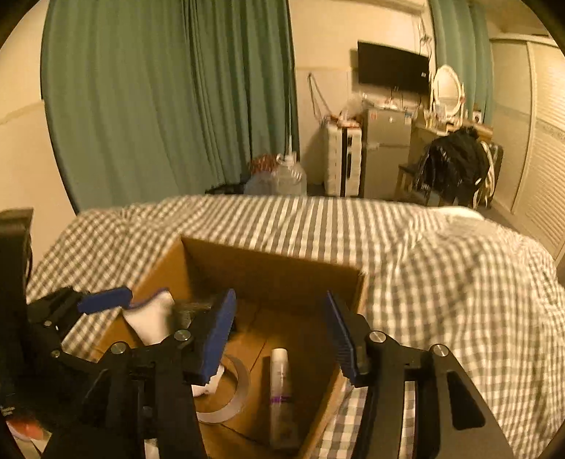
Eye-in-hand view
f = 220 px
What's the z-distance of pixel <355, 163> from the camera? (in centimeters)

Its depth is about 166.0 centimeters.

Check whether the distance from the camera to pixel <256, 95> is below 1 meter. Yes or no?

no

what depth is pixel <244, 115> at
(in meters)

Somewhere near 1.955 meters.

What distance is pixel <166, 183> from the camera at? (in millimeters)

The camera is 1373 millimeters from pixel <166, 183>.

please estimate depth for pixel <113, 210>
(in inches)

Roughly 14.8 inches.

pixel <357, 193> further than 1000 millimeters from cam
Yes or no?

yes

